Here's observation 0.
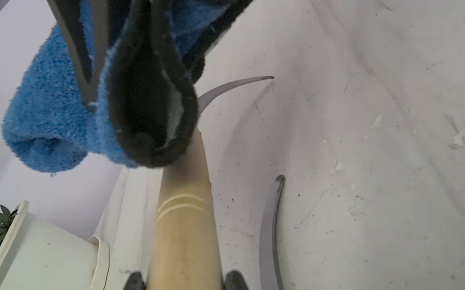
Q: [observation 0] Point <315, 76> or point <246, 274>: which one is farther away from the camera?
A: Point <315, 76>
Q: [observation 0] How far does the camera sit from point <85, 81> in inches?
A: Approximately 5.6 in
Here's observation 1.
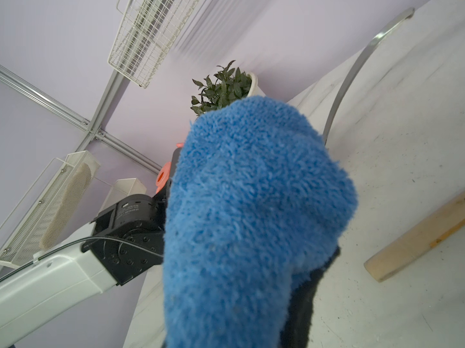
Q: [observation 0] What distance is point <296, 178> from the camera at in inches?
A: Approximately 9.6 in
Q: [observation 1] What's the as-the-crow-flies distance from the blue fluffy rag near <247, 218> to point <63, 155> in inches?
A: Approximately 35.4 in
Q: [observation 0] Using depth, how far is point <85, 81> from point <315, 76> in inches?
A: Approximately 8.0 in
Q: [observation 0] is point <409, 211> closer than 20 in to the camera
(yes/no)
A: Yes
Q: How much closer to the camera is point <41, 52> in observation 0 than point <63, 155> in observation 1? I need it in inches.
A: 22.5 in
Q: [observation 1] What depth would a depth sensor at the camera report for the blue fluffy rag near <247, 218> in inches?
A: Approximately 2.2 in
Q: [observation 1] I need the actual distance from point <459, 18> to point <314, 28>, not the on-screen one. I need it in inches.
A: Approximately 8.8 in
